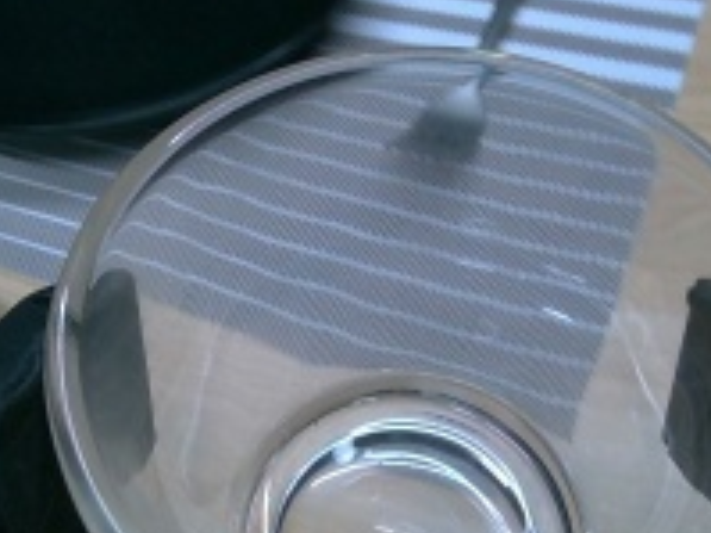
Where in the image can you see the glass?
(430, 388)

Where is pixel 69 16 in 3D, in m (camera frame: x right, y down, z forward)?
(-0.126, -0.110, 0.343)

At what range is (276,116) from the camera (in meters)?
0.10

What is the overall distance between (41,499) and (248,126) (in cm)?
5.3

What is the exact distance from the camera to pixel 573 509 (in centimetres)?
12.1

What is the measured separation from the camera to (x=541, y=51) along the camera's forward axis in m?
0.31

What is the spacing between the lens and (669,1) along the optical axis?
0.32 m

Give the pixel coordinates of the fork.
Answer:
[484, 44]

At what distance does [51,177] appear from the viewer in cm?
29.4

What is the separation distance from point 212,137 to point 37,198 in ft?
0.70

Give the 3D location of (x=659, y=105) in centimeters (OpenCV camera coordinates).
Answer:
(11.0, -5.8, 28.4)

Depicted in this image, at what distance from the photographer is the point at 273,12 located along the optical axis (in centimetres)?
32.6

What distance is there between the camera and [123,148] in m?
0.30

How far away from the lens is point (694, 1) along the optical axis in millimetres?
317
